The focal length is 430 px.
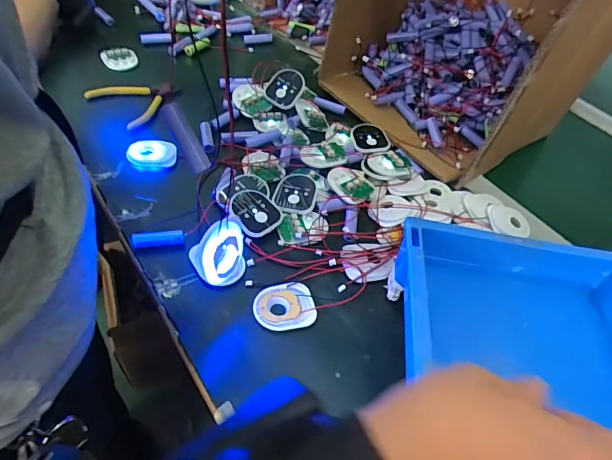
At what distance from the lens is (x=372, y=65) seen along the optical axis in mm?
716

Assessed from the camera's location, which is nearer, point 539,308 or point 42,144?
point 42,144

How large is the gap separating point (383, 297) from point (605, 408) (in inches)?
8.48

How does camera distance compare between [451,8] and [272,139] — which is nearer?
[272,139]

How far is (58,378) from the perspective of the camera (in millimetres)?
266

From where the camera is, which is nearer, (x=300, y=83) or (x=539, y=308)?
(x=539, y=308)

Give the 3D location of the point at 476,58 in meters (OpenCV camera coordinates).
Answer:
(0.244, -0.244, 0.612)

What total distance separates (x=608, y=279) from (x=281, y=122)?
433mm

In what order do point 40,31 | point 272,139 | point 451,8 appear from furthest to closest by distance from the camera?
1. point 451,8
2. point 40,31
3. point 272,139

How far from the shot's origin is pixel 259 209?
47.9 cm

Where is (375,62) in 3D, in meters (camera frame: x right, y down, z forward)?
(0.116, -0.278, 0.711)

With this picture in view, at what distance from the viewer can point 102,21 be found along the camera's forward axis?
0.763 m

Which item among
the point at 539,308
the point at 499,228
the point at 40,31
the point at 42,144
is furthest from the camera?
the point at 40,31

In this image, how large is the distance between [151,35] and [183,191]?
479 mm

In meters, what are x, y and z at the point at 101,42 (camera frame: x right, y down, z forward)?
(-0.352, -0.323, 0.741)

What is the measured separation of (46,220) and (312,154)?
0.353 m

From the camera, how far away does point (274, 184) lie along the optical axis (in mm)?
513

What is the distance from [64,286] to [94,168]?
0.294 meters

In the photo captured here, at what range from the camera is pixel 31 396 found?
23.6 cm

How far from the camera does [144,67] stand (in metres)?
0.710

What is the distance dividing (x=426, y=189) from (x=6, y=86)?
452 millimetres

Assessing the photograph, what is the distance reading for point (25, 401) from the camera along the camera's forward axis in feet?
0.767

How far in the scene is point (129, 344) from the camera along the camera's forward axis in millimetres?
974
